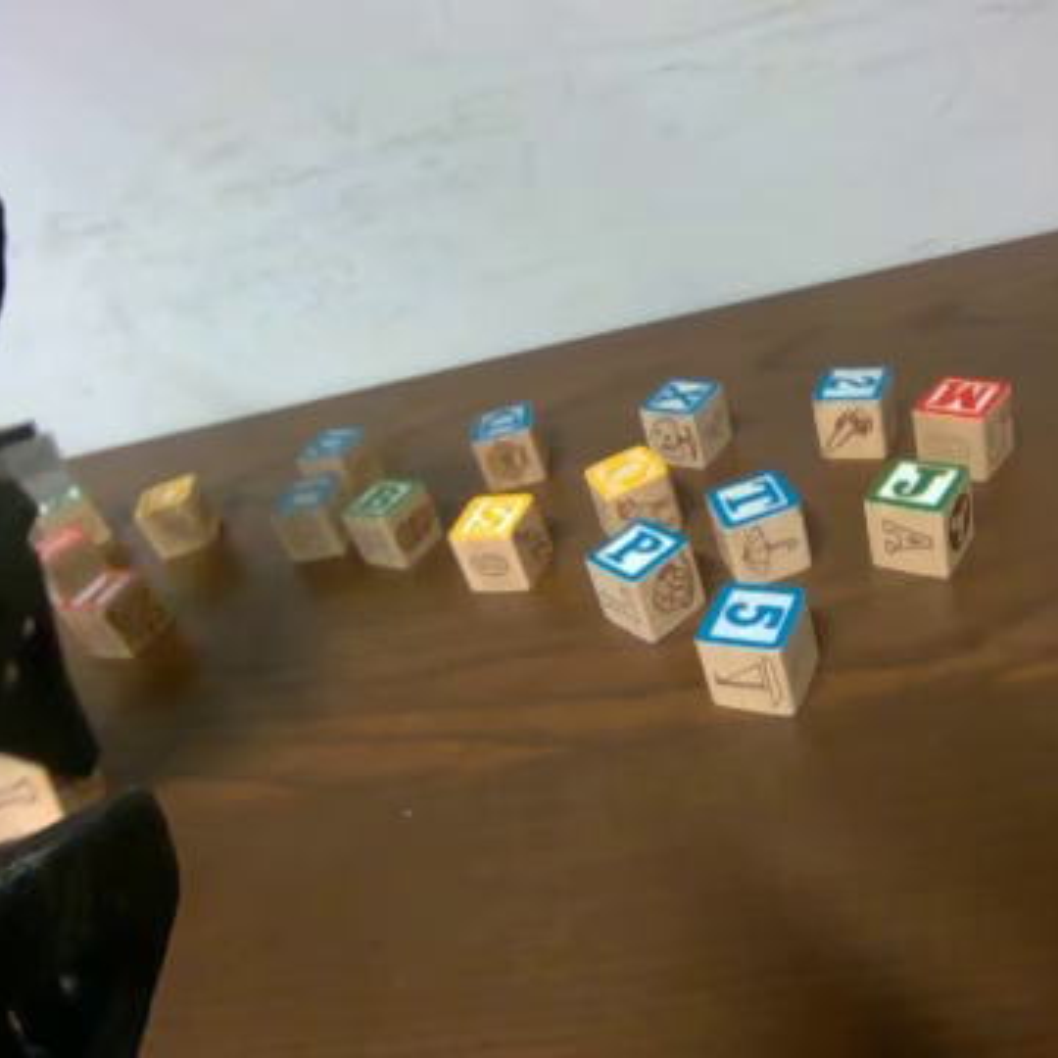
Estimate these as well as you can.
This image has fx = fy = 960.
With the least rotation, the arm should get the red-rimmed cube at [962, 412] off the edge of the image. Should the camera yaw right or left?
left

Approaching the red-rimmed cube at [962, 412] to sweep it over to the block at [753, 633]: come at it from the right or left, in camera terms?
right

